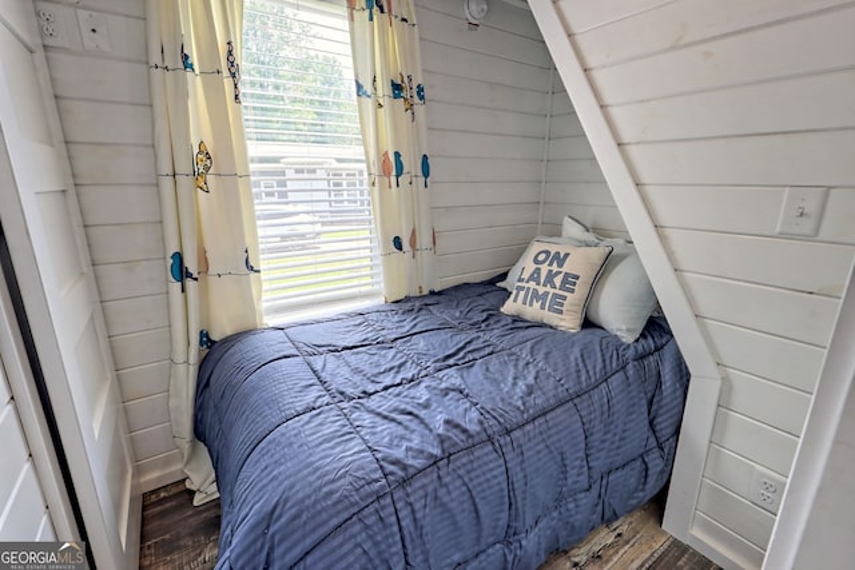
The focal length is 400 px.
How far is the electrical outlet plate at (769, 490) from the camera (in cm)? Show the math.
Endpoints: (772, 472), (761, 507)
Physical size ≈ 11.7 cm
Size in the image = √((772 − 761)² + (507 − 472)²) = 37 px
Distance from the camera = focal length × physical size / size in the image = 400 × 11.7 / 37 = 126.5 cm
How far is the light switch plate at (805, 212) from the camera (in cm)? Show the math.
Endpoints: (777, 233), (827, 188)
Physical size ≈ 17.2 cm
Size in the image = √((827 − 777)² + (233 − 188)²) = 67 px
Distance from the camera = focal length × physical size / size in the image = 400 × 17.2 / 67 = 102.7 cm
